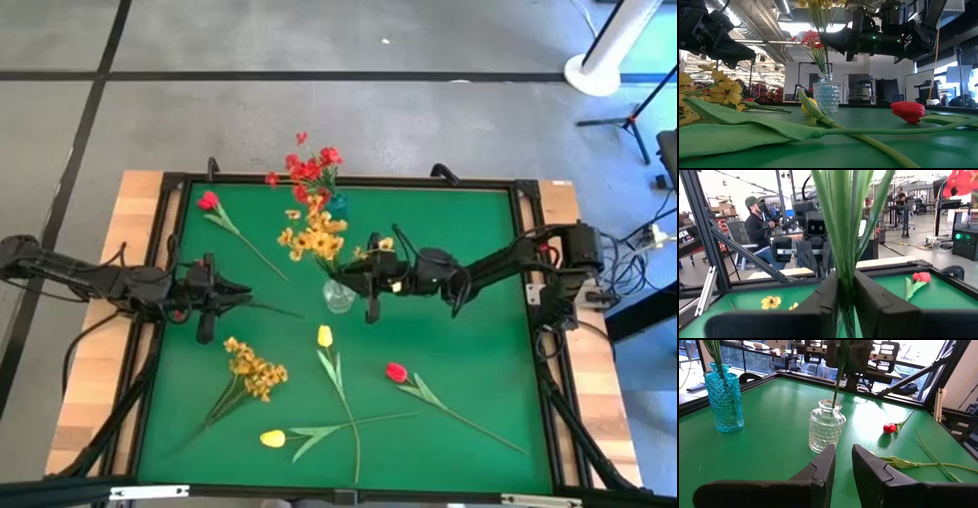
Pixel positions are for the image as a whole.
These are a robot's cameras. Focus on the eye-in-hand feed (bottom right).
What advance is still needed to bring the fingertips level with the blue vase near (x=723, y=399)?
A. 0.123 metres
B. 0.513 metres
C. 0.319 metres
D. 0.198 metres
D
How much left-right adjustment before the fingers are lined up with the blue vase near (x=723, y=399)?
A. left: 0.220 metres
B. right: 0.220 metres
A
